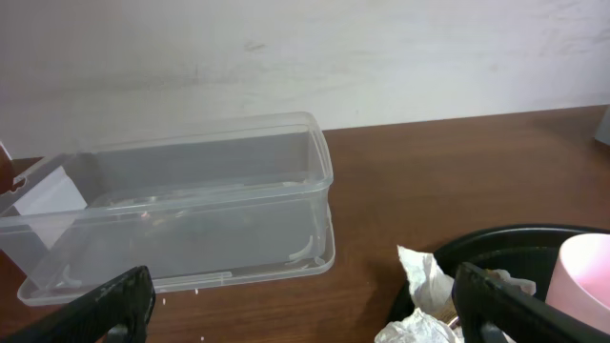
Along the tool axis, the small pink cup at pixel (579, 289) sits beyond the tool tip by 6.2 centimetres.
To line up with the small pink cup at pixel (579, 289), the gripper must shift right.
